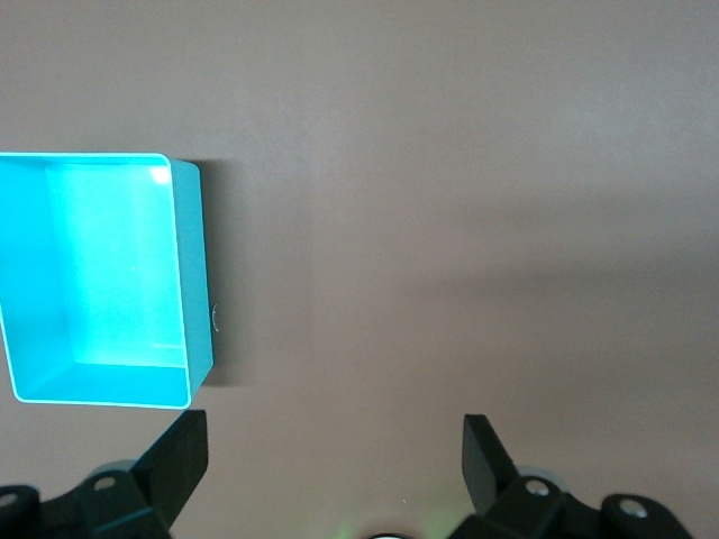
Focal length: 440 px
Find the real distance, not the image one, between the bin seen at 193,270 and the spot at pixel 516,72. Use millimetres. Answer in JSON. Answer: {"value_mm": 489}
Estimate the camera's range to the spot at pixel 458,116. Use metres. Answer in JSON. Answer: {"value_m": 0.56}
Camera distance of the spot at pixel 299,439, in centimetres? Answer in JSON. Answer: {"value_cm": 67}
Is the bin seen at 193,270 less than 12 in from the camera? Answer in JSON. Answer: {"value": false}
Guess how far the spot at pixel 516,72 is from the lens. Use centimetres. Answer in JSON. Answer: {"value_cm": 55}
